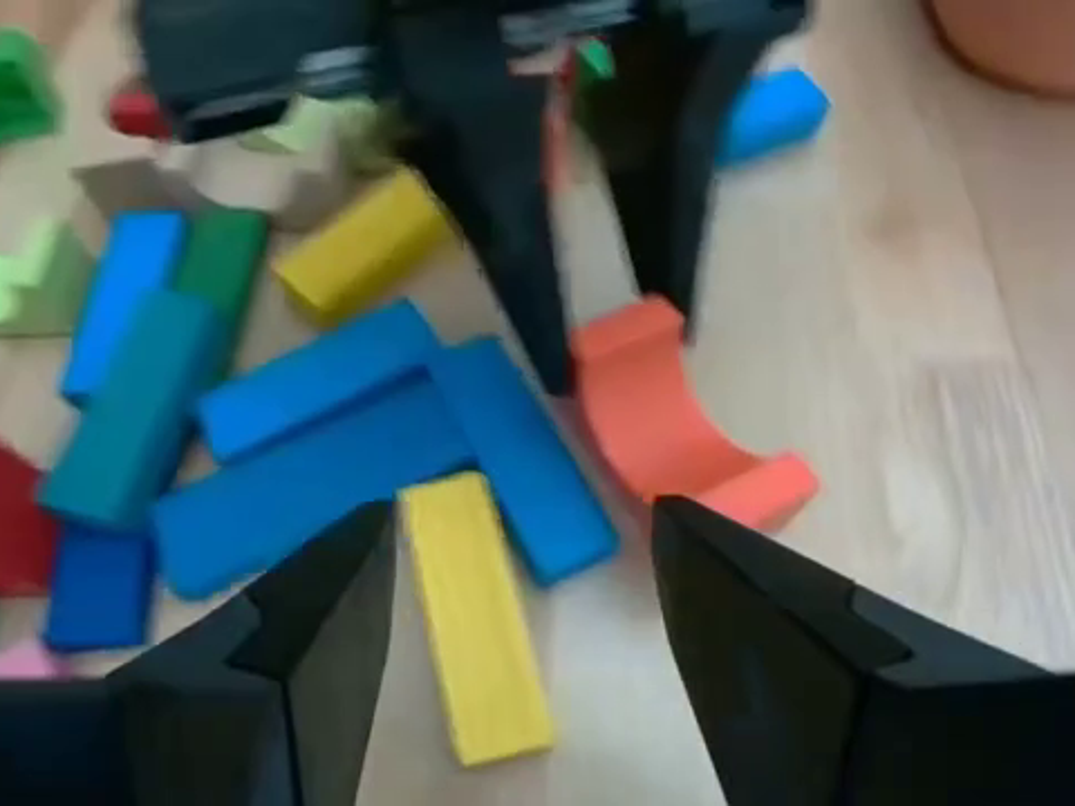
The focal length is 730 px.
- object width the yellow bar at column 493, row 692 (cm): 2.4
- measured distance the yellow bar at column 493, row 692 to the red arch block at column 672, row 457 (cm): 7.1
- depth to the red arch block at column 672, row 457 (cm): 17.3
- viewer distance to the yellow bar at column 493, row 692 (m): 0.176
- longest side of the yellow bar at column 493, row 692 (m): 0.071
